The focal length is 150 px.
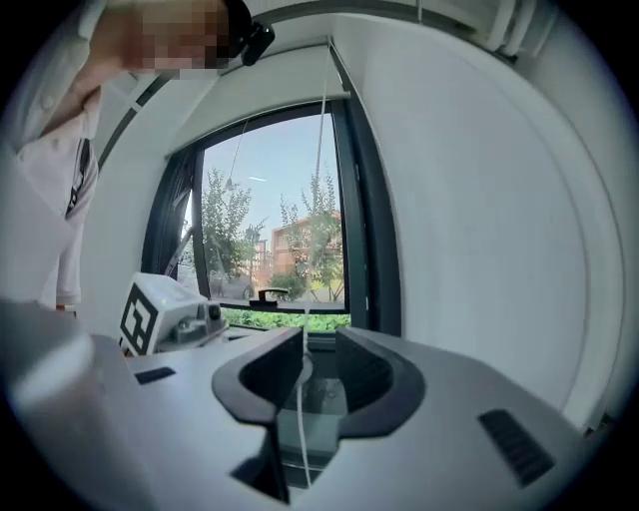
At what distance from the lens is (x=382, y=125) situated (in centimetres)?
21.3

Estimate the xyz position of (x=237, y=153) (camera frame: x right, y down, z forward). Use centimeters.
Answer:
(-36.3, -43.5, 53.6)

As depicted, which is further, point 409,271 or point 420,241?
point 409,271

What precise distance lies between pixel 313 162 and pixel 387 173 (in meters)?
0.350

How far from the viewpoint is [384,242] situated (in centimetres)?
24.1

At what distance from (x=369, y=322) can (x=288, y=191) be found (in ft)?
1.601

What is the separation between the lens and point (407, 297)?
199mm

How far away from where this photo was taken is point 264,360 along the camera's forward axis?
59 millimetres

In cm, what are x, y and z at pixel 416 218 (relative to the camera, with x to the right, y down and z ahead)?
(11.6, -4.2, 16.2)

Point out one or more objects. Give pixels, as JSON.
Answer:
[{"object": "window glass", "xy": [279, 230]}, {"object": "chain", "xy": [321, 131]}]

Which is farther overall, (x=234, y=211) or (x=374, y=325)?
(x=234, y=211)

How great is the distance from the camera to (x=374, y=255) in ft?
0.834

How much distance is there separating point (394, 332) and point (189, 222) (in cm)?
83.3

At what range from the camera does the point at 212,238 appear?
0.572m

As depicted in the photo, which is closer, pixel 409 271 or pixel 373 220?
pixel 409 271

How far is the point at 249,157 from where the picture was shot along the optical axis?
53.1 centimetres

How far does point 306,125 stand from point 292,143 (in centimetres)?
9.8

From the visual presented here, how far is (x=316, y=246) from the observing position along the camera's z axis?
1.689 ft
